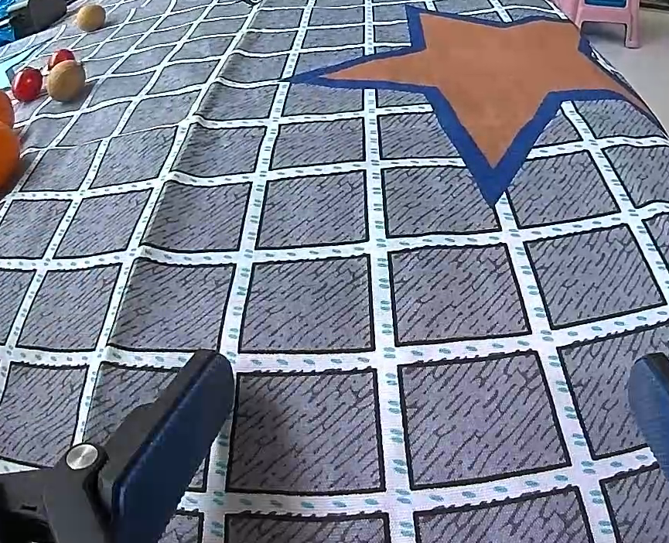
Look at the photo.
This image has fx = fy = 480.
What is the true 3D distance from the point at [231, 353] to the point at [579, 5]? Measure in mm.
1728 millimetres

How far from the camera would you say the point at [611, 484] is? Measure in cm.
8.6 centimetres

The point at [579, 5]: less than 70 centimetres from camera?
no

